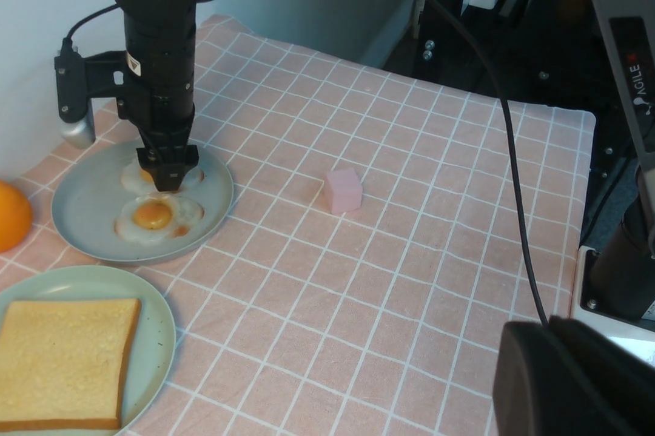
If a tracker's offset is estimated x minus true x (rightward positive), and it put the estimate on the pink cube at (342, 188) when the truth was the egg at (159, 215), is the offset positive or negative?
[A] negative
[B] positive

[B] positive

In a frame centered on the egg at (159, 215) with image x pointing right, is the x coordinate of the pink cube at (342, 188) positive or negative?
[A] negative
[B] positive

[B] positive

